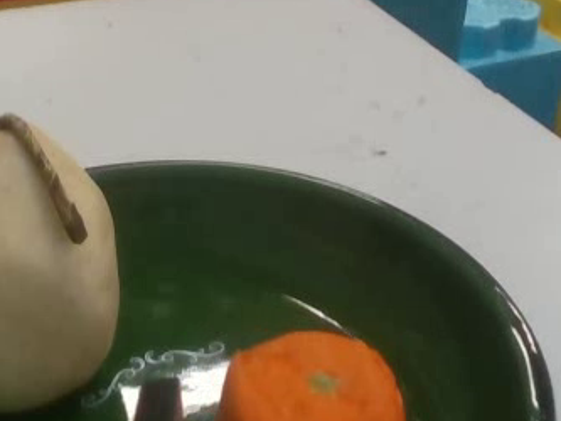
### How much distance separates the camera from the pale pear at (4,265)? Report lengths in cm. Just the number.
27.9

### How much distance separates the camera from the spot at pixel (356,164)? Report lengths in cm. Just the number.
46.5

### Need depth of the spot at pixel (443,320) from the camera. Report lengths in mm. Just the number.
342

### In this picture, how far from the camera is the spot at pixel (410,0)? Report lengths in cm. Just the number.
103.5

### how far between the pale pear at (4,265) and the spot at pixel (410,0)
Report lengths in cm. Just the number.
81.5

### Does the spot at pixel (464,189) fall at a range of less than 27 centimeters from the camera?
no

